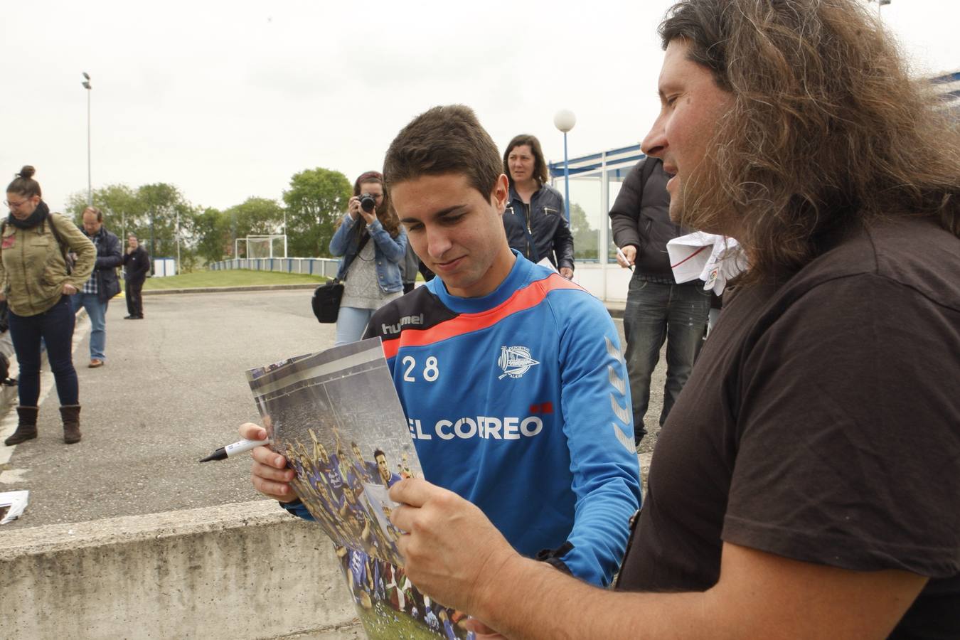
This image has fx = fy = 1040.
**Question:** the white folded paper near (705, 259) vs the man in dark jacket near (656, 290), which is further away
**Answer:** the man in dark jacket

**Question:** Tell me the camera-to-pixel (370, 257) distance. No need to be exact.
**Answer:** approx. 5.5 m

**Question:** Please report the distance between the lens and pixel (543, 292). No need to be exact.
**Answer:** approx. 2.3 m

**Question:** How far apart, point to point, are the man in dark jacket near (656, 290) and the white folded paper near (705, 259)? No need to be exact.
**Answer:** approx. 1.4 m

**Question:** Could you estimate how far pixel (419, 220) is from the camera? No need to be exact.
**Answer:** approx. 2.3 m

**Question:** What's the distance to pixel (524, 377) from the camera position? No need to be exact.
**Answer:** approx. 2.2 m

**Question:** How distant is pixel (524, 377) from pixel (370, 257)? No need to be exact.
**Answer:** approx. 3.4 m

